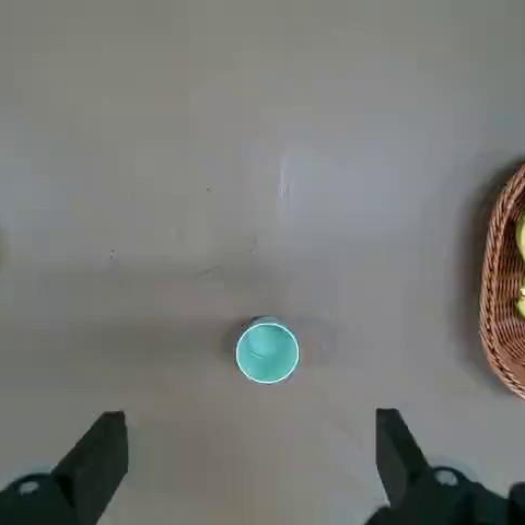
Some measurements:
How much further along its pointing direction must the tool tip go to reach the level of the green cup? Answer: 16.5 inches.
